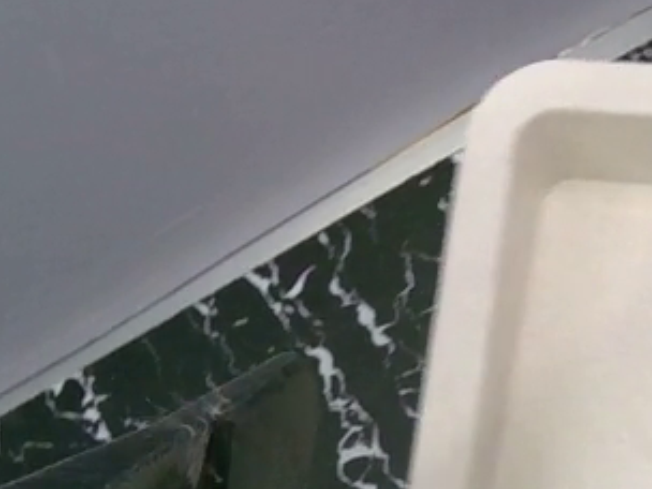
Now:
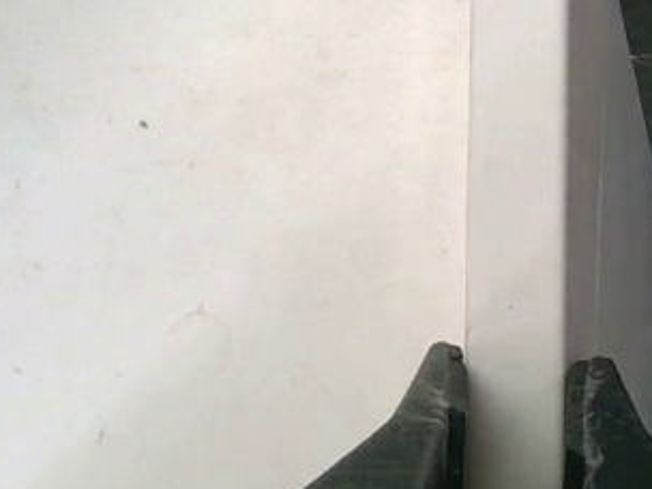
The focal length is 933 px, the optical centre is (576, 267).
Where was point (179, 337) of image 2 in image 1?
out of view
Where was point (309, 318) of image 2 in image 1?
out of view
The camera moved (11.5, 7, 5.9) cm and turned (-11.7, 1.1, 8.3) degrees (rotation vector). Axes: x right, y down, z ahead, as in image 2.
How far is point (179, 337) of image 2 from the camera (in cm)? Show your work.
Same point in image 1: out of view, so can't triangulate
Estimated depth ≈ 17.7 cm
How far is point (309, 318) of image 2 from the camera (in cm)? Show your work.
Same point in image 1: out of view, so can't triangulate
Estimated depth ≈ 17.4 cm
